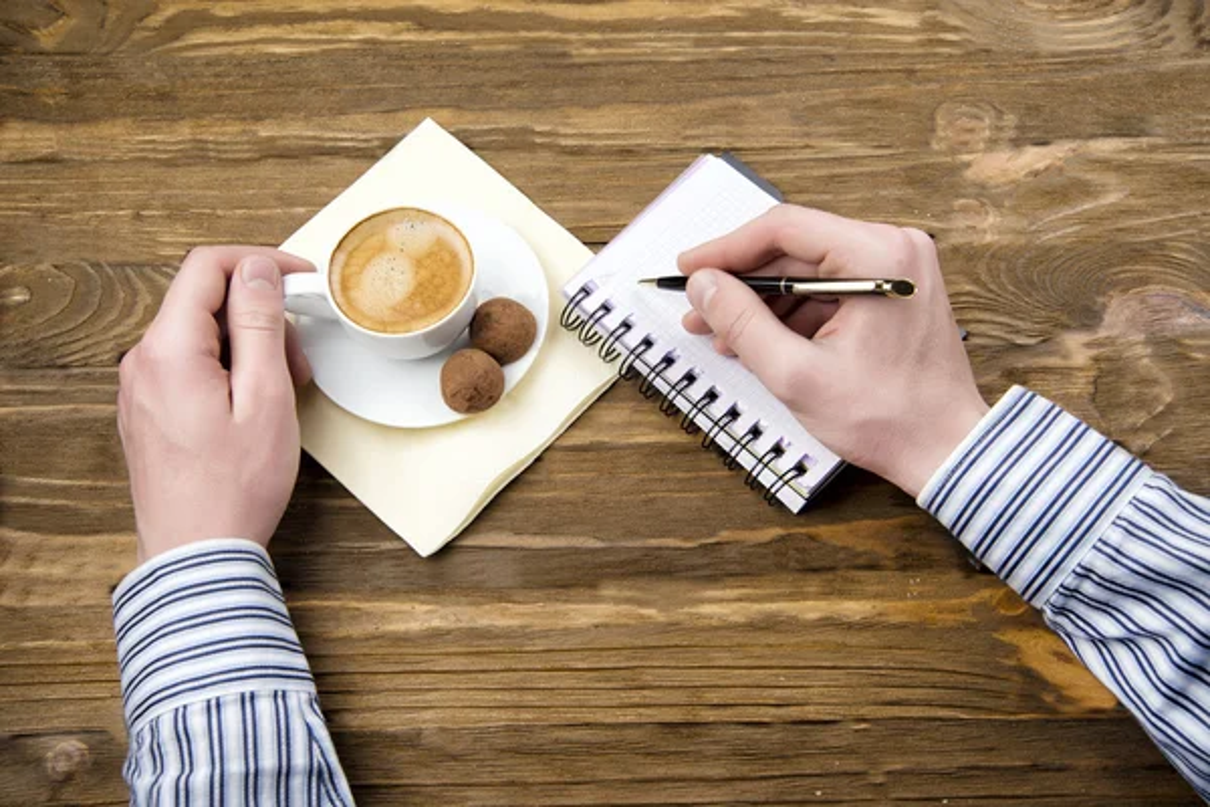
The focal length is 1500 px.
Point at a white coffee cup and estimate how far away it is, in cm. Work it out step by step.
Position in the image: (380, 341)
Endpoints: (285, 295), (470, 317)
Size in pixels = sqrt((470 - 285)^2 + (317 - 295)^2) = 186 px
Real size ≈ 9.4 cm
Depth = focal length * real size / size in pixels = 1500 * 9.4 / 186 = 75.8 cm
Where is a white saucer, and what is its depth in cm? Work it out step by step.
Position in the image: (424, 376)
Endpoints: (337, 404), (535, 255)
Size in pixels = sqrt((535 - 337)^2 + (404 - 255)^2) = 248 px
Real size ≈ 12.9 cm
Depth = focal length * real size / size in pixels = 1500 * 12.9 / 248 = 78.0 cm
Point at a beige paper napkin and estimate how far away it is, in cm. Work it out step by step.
Position in the image: (476, 442)
Endpoints: (440, 547), (456, 140)
Size in pixels = sqrt((456 - 440)^2 + (547 - 140)^2) = 407 px
Real size ≈ 21.2 cm
Depth = focal length * real size / size in pixels = 1500 * 21.2 / 407 = 78.1 cm
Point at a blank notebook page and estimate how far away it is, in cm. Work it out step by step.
Position in the image: (682, 350)
Endpoints: (646, 212), (791, 507)
Size in pixels = sqrt((791 - 646)^2 + (507 - 212)^2) = 329 px
Real size ≈ 17.1 cm
Depth = focal length * real size / size in pixels = 1500 * 17.1 / 329 = 78.0 cm
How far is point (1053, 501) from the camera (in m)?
0.695
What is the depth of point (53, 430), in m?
0.788
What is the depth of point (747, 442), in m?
0.768
